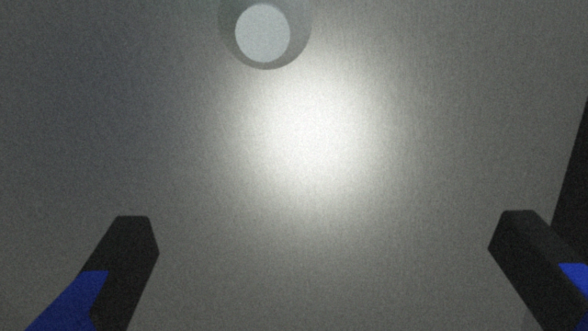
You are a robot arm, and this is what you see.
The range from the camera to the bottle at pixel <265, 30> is 18 cm.
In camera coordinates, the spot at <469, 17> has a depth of 32 cm.
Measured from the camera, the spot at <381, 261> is 49 cm away.
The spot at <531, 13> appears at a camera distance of 32 cm.
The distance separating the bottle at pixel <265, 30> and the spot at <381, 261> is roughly 40 cm.
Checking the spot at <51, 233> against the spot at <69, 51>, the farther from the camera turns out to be the spot at <51, 233>.
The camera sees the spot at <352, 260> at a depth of 48 cm.
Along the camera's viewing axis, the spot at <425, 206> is 44 cm out.
